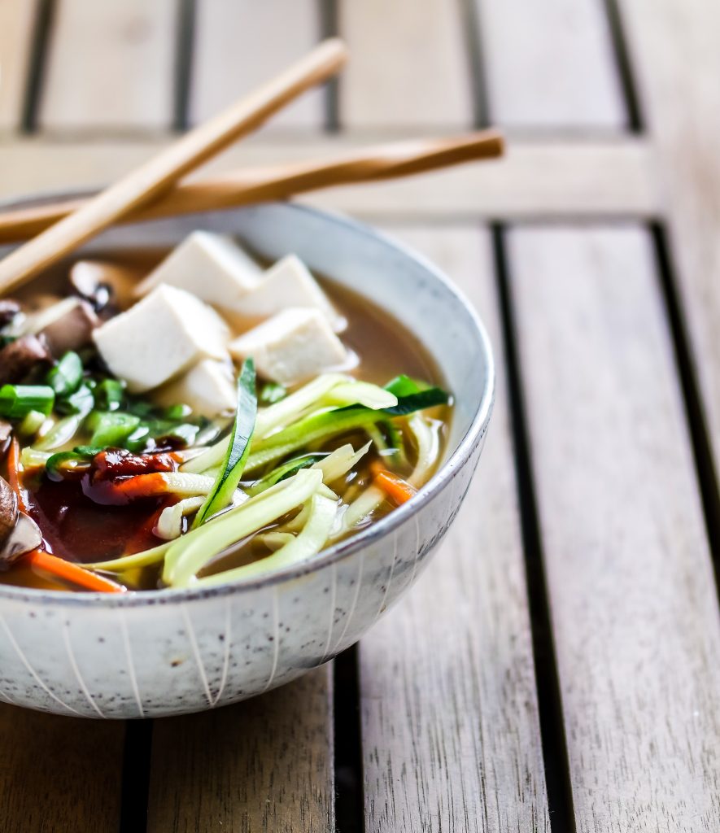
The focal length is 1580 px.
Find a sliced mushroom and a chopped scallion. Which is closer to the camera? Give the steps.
Sliced mushroom: pixel (104, 283), depth ≈ 43.2 cm
Chopped scallion: pixel (111, 427), depth ≈ 38.3 cm
Comparison: 38.3 < 43.2
Closer: chopped scallion
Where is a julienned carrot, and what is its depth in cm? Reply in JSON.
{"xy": [72, 573], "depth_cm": 34.6}
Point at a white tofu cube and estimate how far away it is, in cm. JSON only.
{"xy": [161, 337], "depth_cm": 39.9}
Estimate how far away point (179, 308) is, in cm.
40.3
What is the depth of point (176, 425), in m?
0.392
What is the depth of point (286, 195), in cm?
44.6
